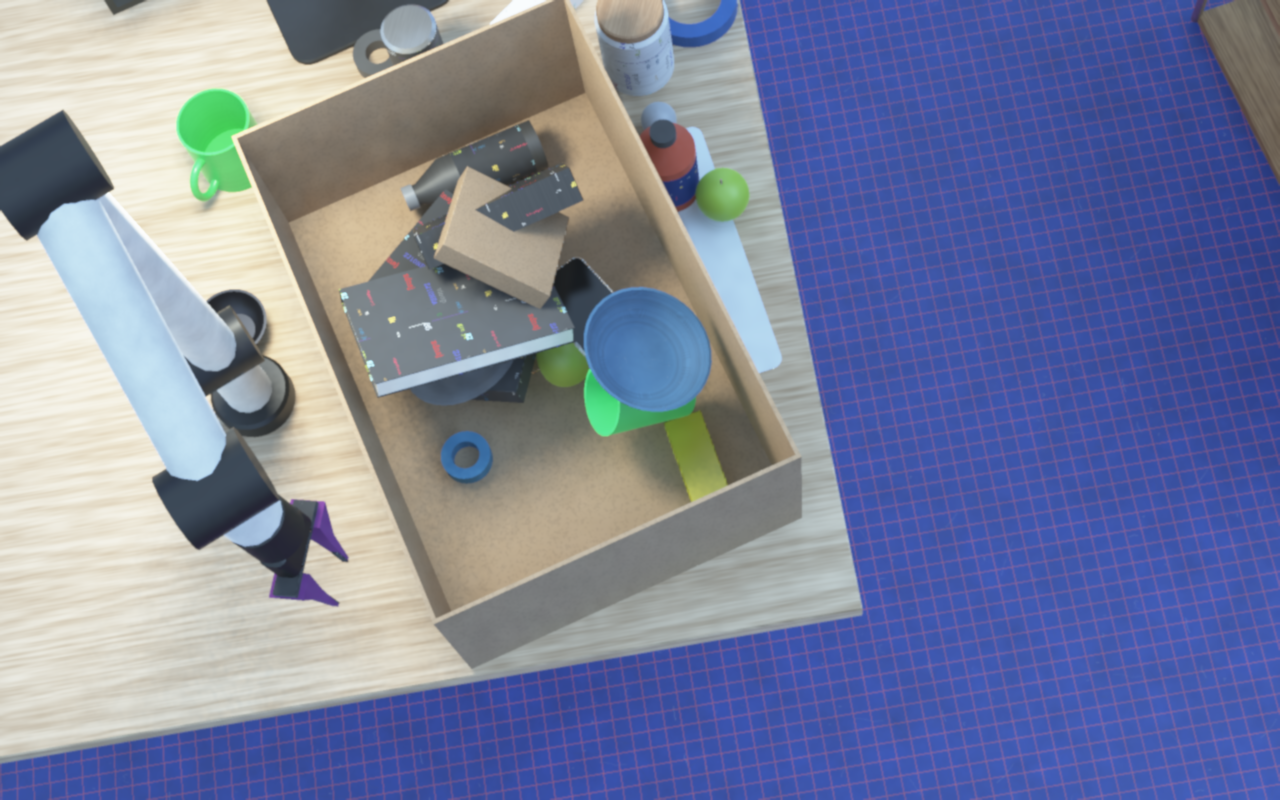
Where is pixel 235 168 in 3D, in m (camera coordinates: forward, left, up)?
(2.197, 0.480, 0.275)

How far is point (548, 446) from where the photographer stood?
210.1 cm

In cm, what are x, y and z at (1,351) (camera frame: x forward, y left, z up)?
(220.3, 76.0, 5.8)

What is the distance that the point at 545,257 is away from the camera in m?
2.025

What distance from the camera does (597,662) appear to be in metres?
2.854

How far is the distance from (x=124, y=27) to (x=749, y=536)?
1040 millimetres

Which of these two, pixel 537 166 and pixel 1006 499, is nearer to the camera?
pixel 537 166

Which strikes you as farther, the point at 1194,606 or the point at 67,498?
the point at 1194,606

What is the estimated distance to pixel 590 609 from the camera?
2014 millimetres

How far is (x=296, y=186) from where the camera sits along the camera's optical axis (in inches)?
85.07

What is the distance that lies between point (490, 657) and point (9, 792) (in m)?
1.220

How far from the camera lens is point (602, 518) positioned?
2.067m

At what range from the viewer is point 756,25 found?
10.528 feet

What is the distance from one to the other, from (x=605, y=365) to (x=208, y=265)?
0.555 meters

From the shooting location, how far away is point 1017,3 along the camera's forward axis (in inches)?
125.19

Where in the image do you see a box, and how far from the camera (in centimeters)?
[499, 246], 200.0 centimeters

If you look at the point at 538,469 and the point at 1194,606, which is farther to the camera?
the point at 1194,606

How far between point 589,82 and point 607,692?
1061 mm
